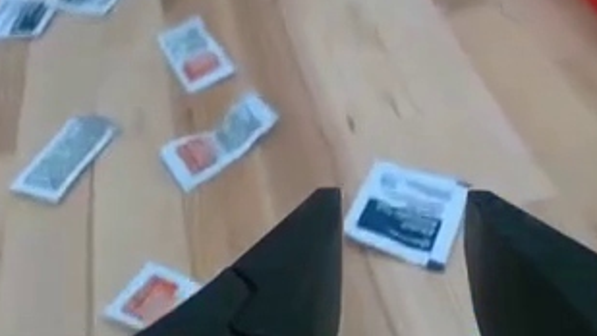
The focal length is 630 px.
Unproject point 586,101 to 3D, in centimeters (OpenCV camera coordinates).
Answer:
(15.8, -3.6, 33.1)

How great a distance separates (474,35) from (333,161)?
130mm

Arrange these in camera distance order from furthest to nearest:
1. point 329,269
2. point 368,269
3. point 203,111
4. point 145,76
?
point 145,76
point 203,111
point 368,269
point 329,269

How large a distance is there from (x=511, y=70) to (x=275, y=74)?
139 mm

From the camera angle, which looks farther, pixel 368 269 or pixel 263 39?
pixel 263 39

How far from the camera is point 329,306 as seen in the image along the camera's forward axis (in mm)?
87

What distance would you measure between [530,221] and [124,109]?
0.311 m

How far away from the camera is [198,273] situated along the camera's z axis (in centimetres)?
29.3

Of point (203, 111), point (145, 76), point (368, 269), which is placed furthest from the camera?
point (145, 76)

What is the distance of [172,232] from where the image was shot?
0.309 meters

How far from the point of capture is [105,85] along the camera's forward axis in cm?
38.4

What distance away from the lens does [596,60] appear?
1.147ft

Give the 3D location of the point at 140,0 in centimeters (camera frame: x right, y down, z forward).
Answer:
(-11.1, -11.8, 43.9)

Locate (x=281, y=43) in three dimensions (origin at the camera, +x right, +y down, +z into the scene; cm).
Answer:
(-1.1, -7.9, 39.2)

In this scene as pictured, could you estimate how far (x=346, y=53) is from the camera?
378 mm

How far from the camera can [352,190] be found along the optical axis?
12.28 inches

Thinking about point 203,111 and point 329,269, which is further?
point 203,111

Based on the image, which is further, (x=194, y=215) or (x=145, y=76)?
(x=145, y=76)

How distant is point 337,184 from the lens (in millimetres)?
316

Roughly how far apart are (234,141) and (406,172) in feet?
0.307

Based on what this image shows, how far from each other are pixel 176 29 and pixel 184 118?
8.4cm

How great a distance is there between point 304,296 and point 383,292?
21.2cm

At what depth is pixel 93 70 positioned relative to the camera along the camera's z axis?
395mm
